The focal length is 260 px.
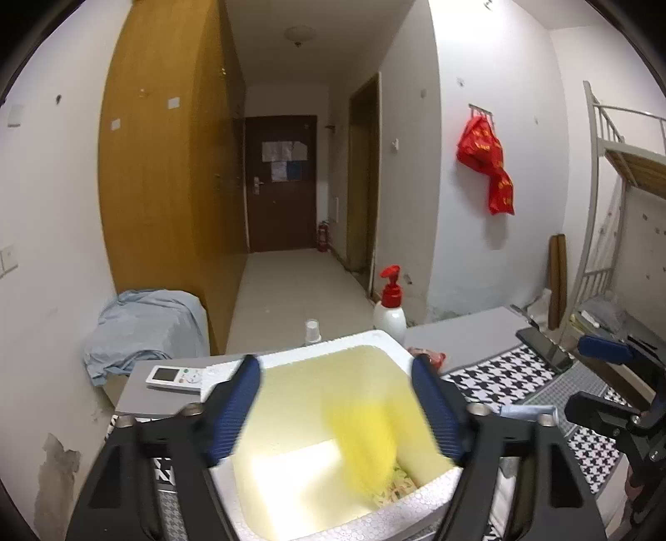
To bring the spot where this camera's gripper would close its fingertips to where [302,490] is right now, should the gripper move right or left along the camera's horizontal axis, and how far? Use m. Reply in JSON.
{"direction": "left", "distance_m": 0.034}

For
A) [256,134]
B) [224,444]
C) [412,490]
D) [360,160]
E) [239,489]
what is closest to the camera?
[224,444]

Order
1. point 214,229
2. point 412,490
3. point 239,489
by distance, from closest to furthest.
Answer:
point 239,489, point 412,490, point 214,229

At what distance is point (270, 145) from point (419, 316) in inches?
121.45

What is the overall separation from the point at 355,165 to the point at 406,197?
119.5cm

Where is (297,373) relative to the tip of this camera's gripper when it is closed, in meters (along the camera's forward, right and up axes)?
(0.087, -0.033, -0.040)

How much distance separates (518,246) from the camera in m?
1.522

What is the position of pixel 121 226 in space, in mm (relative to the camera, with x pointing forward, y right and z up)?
(971, -1126, 336)

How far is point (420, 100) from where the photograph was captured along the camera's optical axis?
1.181m

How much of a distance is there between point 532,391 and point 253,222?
3747 millimetres

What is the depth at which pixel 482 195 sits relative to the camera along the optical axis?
1287 mm

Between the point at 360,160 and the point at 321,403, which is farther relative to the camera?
the point at 360,160

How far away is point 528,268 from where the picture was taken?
64.72 inches

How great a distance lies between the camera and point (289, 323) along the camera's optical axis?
6.487 ft

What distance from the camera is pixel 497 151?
106.9 centimetres

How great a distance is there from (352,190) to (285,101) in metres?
1.897

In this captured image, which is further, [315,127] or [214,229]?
[315,127]

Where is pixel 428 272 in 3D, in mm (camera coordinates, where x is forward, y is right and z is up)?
(1444, 549, 100)

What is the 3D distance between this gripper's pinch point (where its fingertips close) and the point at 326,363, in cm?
10.1

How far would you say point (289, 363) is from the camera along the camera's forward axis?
0.694 ft

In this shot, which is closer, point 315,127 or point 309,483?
point 309,483

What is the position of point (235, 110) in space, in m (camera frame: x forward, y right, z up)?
(2.109, -1.071, 1.928)

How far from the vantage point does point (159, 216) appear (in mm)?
1025

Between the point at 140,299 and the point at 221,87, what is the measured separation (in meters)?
1.635

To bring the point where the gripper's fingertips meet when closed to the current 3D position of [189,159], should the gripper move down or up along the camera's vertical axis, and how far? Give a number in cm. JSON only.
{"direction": "up", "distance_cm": 65.9}

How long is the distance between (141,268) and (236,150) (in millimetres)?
2008

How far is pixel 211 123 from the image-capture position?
50.30 inches
